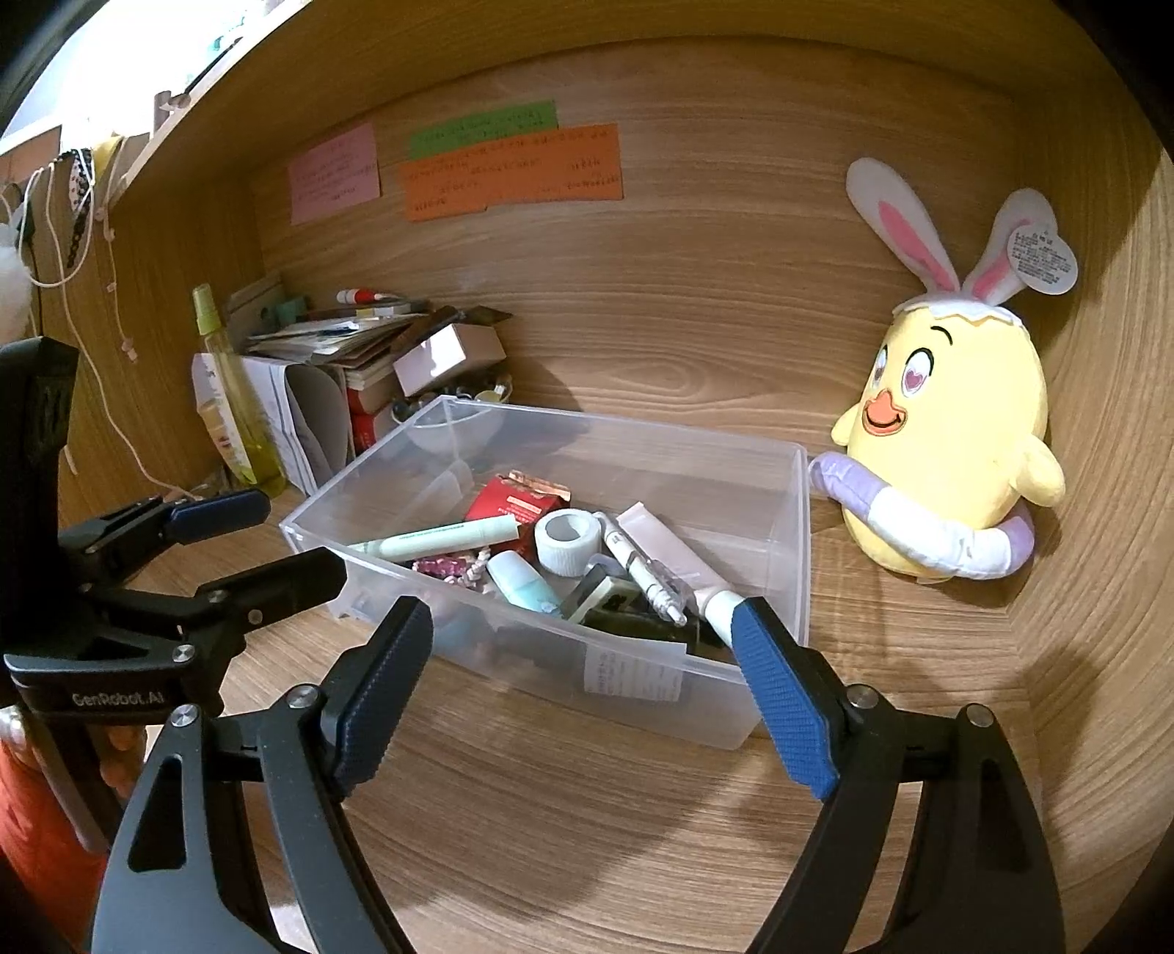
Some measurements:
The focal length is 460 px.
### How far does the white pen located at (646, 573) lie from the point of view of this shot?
21.7 centimetres

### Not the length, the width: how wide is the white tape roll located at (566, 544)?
3.9 centimetres

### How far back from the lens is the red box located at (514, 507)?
28.9 centimetres

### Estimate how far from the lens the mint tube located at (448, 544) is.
25.6 centimetres

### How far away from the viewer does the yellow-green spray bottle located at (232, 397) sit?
31.5 centimetres

